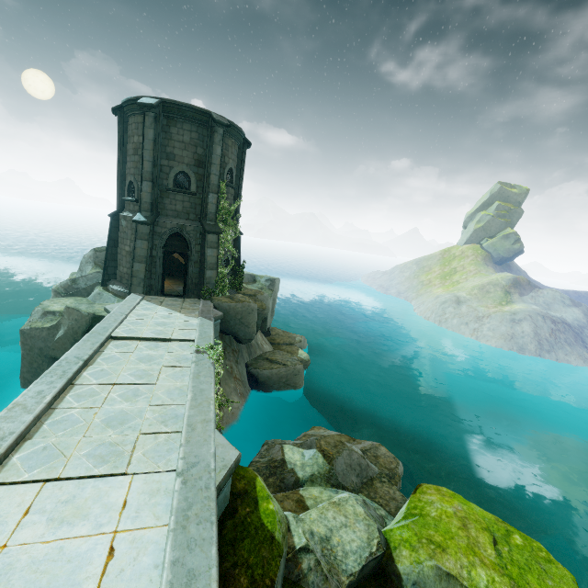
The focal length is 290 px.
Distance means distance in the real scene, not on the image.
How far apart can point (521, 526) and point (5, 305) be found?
67.9 meters

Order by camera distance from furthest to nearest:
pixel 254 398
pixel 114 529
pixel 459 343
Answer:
pixel 459 343, pixel 254 398, pixel 114 529

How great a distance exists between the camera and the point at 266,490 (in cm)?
668

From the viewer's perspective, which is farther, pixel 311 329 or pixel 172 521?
pixel 311 329

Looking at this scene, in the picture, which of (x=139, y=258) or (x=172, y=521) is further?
(x=139, y=258)

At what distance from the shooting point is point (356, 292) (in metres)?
66.4

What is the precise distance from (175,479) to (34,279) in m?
90.0

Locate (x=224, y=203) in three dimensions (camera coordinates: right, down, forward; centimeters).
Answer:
(-405, -528, 1716)

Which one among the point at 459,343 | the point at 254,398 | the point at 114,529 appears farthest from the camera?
the point at 459,343

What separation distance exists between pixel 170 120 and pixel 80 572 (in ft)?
55.6

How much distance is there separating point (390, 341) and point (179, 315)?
116 feet

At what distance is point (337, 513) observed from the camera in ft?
23.9

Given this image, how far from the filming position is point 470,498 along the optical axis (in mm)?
19719

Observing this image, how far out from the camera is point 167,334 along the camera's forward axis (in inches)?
435

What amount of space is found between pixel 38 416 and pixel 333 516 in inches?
273

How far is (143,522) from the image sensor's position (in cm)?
445

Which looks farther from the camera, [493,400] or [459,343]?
[459,343]

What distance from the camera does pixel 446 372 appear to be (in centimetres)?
3209

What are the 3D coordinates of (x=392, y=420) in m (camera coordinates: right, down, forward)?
(10.25, 13.11, 30.50)

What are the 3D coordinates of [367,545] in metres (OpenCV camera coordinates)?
(1.67, 5.66, 6.62)

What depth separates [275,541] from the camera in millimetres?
5527

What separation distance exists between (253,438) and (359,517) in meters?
8.27

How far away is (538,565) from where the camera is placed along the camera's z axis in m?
6.77
